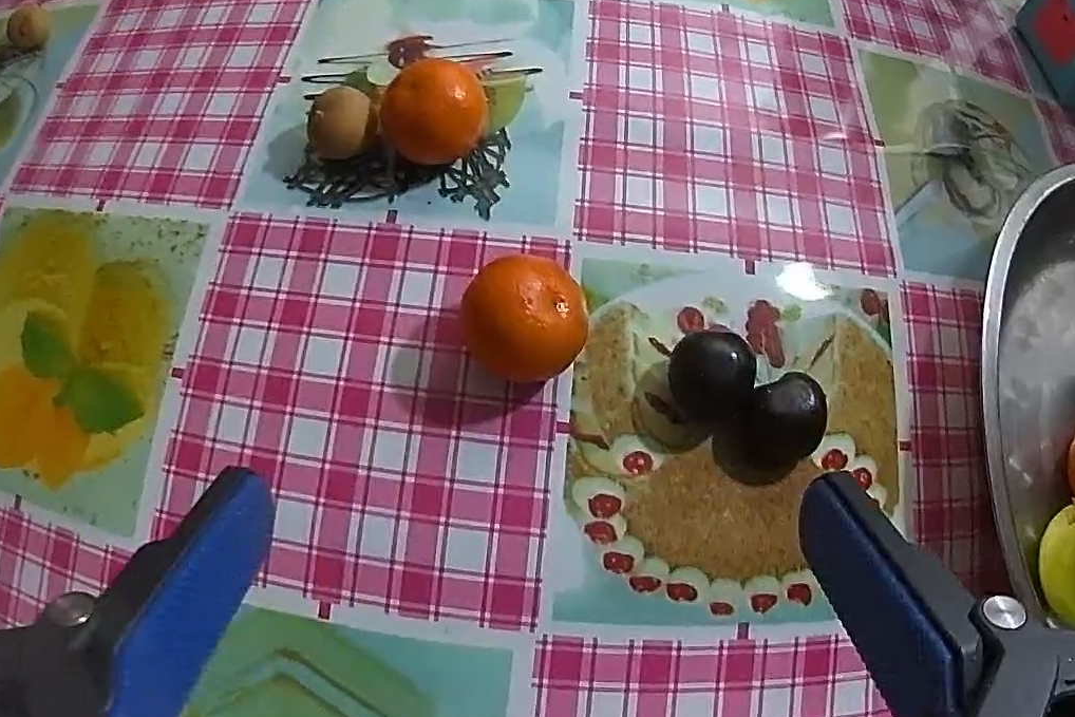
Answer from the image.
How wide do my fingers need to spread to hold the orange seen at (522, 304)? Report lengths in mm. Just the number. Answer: 35
